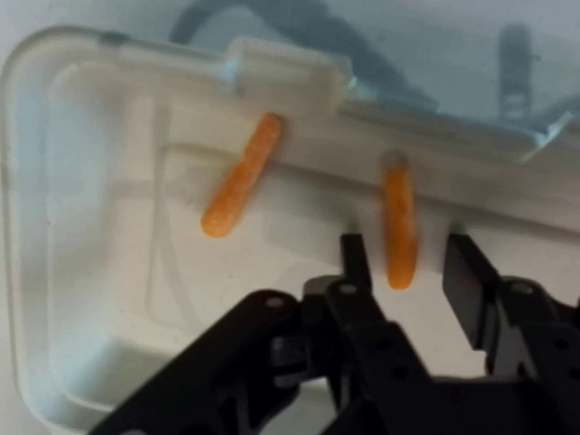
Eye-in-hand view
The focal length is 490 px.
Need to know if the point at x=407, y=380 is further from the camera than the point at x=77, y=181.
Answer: No
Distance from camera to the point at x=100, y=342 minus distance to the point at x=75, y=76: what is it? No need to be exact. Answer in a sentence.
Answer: With the point at x=75, y=76 set to zero depth, the point at x=100, y=342 sits at 0.06 m.
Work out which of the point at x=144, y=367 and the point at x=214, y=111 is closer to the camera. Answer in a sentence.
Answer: Of the point at x=144, y=367 and the point at x=214, y=111, nearest the camera position is the point at x=214, y=111.
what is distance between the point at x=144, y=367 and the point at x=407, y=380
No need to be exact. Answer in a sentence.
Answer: The segment joining the point at x=144, y=367 and the point at x=407, y=380 has a length of 0.14 m.
